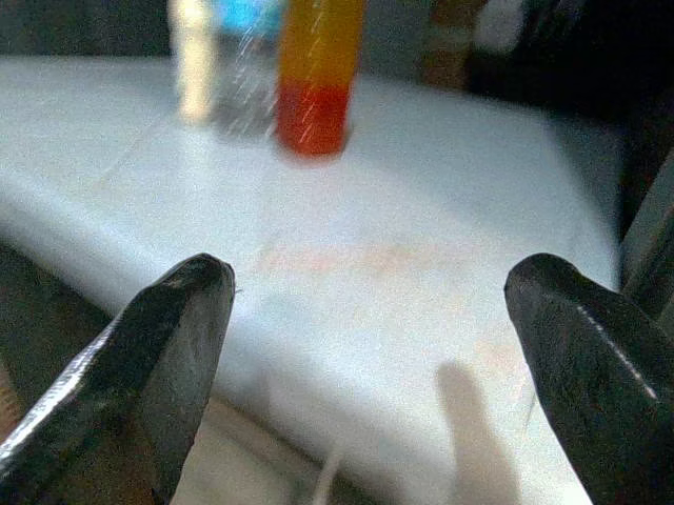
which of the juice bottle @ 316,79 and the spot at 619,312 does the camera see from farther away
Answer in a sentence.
That's the juice bottle @ 316,79.
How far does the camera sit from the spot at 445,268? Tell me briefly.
23.1 centimeters from the camera.
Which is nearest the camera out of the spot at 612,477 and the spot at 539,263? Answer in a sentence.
The spot at 612,477 is closer.
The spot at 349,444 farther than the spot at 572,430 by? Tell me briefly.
7.9 centimeters, approximately.
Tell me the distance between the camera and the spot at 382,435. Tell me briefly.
14.6 centimeters, roughly.
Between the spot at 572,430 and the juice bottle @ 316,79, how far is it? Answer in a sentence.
It comes to 31.1 centimeters.
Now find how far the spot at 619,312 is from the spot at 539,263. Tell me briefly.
Roughly 2.3 centimeters in a straight line.
